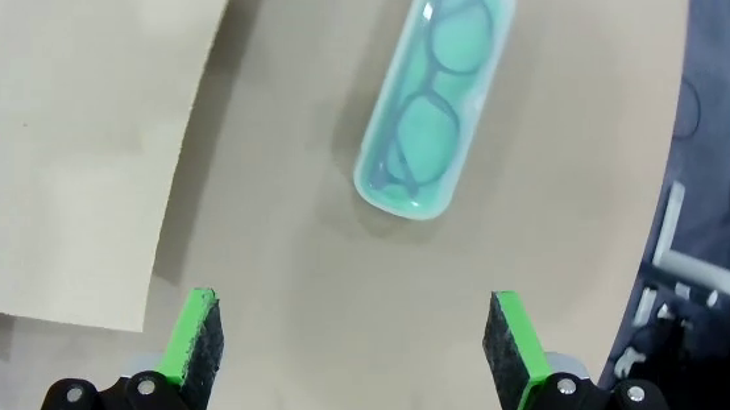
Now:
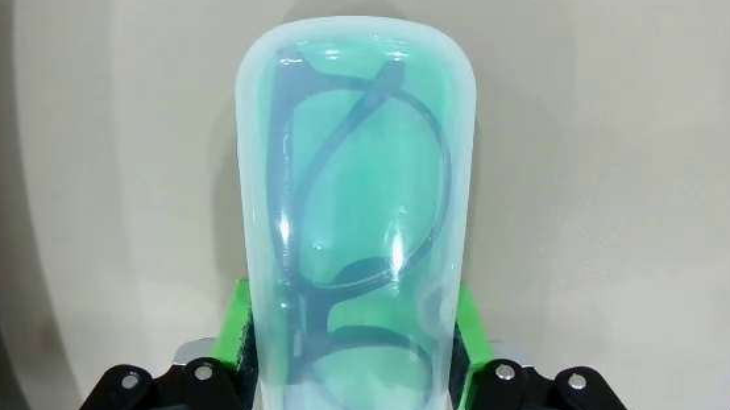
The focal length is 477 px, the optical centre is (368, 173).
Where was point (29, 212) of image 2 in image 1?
[253, 3]
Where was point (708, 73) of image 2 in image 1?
[611, 60]
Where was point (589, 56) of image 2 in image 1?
[558, 31]
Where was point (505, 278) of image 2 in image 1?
[504, 124]
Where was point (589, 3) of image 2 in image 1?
[562, 10]
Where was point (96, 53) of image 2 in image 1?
out of view
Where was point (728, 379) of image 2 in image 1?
[620, 270]
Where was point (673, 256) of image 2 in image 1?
[587, 150]
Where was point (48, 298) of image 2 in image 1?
[228, 61]
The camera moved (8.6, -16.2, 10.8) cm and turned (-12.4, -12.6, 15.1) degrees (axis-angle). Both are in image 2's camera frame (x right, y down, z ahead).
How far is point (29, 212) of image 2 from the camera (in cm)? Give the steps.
In image 1: (253, 3)
Lens distortion: too large to triangulate
Depth by eye ≈ 15.1 cm
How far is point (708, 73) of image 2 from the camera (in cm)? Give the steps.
In image 1: (611, 60)
Lens distortion: too large to triangulate
Depth by eye ≈ 13.6 cm
